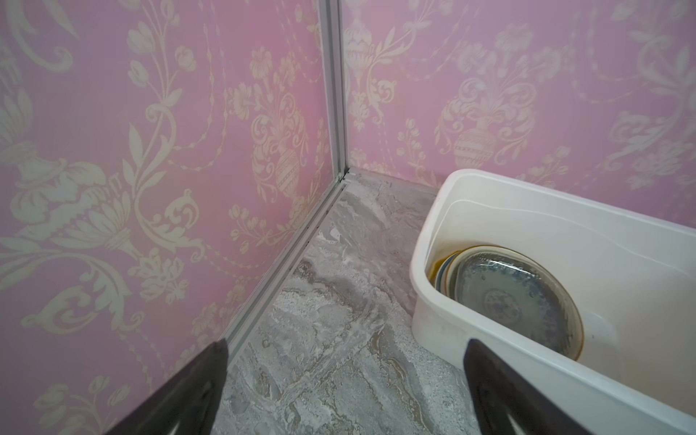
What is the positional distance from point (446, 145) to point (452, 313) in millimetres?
418

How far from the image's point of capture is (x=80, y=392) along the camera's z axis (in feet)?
0.877

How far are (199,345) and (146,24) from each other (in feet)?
1.374

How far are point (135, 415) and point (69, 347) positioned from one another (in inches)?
12.00

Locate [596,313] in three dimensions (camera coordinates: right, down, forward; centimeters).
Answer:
(41.1, 15.3, 40.0)

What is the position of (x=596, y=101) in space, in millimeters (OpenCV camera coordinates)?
(415, -173, 404)

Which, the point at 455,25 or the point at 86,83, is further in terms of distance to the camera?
the point at 455,25

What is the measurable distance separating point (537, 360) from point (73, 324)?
1.458 ft

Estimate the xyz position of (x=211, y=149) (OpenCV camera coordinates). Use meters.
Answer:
(-0.182, -0.082, 0.335)

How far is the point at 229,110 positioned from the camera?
1.127ft

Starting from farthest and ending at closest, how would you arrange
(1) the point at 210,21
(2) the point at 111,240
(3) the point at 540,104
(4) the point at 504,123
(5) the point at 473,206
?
(4) the point at 504,123 > (3) the point at 540,104 > (5) the point at 473,206 > (1) the point at 210,21 > (2) the point at 111,240

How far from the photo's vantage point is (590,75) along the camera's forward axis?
38.8 centimetres

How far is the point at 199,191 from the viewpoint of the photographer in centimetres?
33.6

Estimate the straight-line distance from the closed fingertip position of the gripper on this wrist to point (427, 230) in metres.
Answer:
0.239

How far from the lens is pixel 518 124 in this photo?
1.551 ft

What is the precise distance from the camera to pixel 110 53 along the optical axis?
0.217m

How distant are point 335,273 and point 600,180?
1.768ft

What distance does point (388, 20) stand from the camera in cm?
45.9

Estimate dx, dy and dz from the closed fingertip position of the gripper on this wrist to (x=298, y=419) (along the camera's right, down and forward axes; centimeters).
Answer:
(-6.2, 21.2, 24.0)

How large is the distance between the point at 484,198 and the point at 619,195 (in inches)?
12.66

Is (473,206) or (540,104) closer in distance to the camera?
(473,206)

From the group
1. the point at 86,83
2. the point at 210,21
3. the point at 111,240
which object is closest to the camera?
the point at 86,83

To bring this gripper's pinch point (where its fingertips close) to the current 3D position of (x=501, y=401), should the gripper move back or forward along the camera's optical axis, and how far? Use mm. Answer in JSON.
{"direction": "back", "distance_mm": 21}

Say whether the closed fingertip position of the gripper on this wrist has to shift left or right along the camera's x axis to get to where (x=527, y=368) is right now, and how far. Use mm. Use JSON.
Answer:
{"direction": "right", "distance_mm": 181}

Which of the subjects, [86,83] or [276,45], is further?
[276,45]

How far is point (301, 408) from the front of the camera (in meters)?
0.341

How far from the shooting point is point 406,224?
548mm
